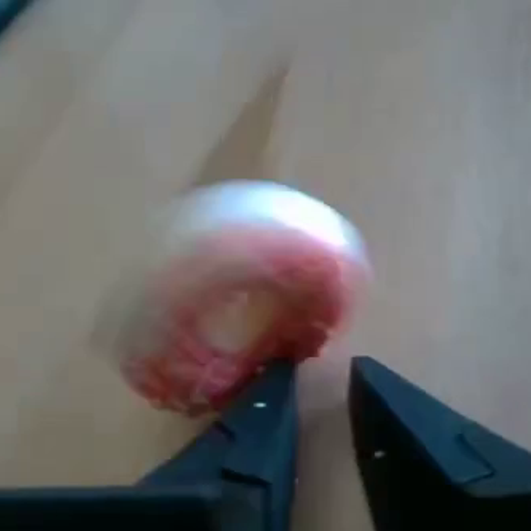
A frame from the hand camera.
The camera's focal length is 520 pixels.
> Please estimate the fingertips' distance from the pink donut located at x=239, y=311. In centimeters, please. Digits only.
2.8
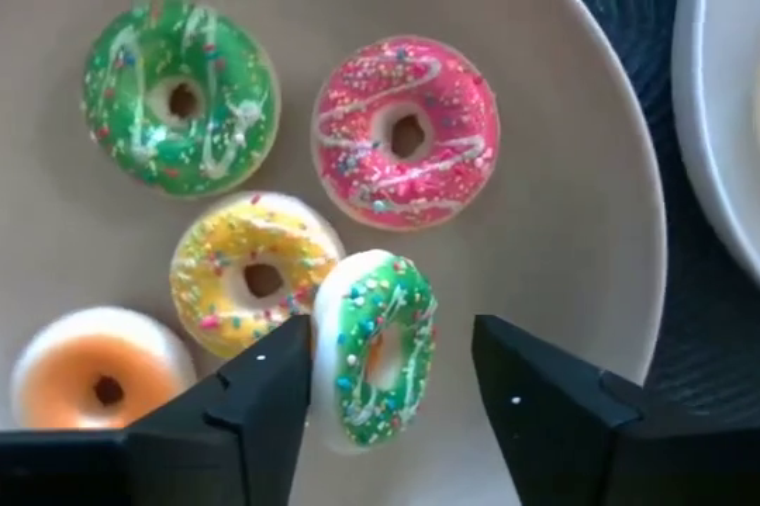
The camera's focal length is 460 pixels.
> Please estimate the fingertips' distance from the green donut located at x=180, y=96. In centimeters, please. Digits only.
8.1
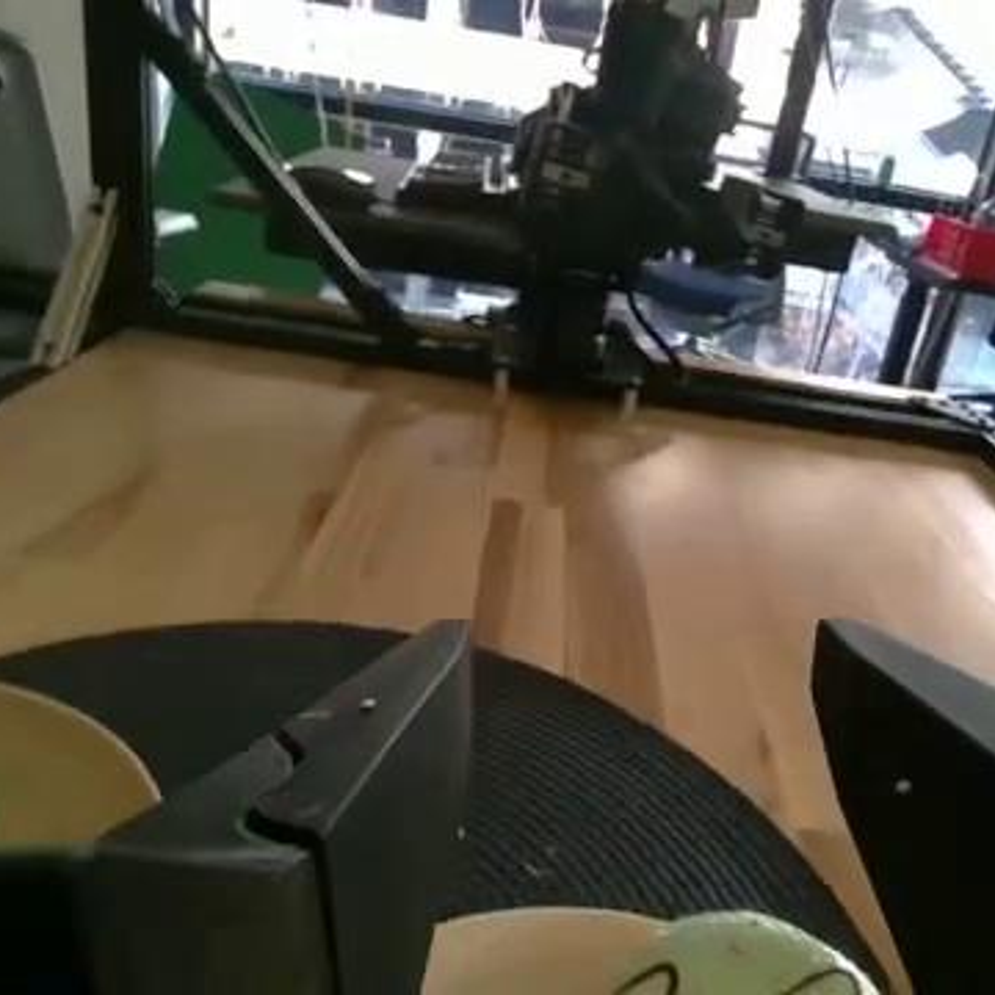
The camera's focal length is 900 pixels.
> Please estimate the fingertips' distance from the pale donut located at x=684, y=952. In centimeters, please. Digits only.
13.8
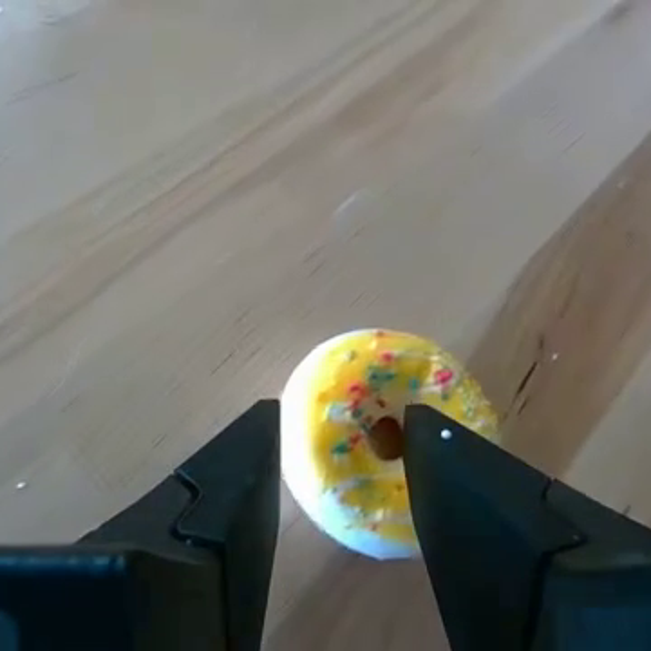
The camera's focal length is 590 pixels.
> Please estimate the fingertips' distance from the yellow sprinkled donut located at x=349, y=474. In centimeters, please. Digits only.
0.9
